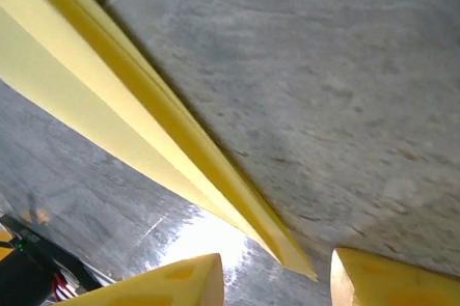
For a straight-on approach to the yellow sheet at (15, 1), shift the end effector 7 centimeters to the left and 5 centimeters up.
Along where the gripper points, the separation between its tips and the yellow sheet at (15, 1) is 4 centimeters.
